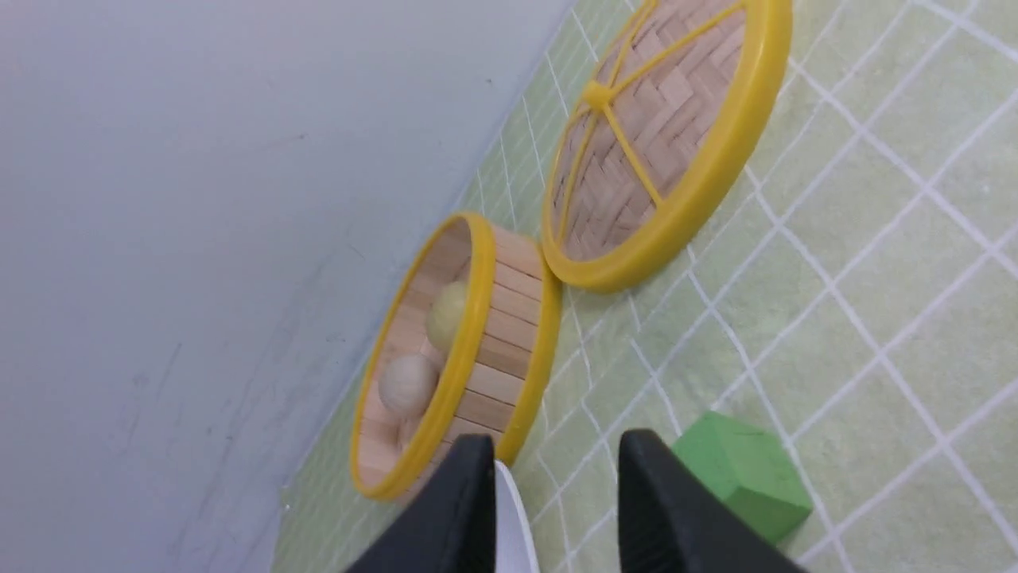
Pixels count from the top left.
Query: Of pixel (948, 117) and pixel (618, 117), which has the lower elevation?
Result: pixel (948, 117)
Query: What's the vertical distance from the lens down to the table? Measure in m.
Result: 0.209
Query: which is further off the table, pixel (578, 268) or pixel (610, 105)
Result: pixel (610, 105)
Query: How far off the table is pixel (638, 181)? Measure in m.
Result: 0.024
